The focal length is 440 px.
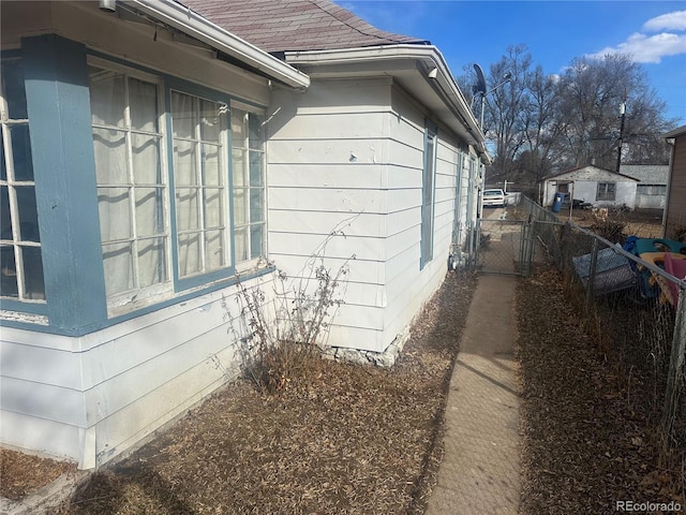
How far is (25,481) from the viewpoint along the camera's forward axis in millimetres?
2465

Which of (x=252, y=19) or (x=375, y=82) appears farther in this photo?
(x=252, y=19)

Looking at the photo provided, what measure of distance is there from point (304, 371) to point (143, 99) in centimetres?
248

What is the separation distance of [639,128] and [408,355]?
5773cm

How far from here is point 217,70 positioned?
3.46 meters

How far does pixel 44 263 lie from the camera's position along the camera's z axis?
243 centimetres

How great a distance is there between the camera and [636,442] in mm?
3066

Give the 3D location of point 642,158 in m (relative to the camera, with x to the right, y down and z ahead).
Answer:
(36.76, -12.17, 54.38)

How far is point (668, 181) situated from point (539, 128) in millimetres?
46064

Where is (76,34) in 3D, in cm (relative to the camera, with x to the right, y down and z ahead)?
(-142, -119, 236)

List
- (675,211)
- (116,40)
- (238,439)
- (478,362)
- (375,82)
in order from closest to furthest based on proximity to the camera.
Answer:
(116,40) < (238,439) < (375,82) < (478,362) < (675,211)

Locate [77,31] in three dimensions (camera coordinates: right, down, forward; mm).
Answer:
(-1415, -1203, 2363)

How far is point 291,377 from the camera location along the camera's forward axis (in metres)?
3.85

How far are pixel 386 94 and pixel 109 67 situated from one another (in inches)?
86.9

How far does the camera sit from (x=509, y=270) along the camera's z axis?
31.7ft

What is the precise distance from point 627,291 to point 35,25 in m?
6.81

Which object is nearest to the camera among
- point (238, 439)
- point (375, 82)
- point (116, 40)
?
point (116, 40)

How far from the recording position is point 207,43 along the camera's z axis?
2734mm

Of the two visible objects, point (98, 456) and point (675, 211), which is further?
point (675, 211)

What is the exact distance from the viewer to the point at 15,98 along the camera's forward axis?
2.43m

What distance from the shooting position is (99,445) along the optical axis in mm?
2643

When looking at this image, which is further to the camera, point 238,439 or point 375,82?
point 375,82

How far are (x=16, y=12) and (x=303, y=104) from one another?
7.57 feet
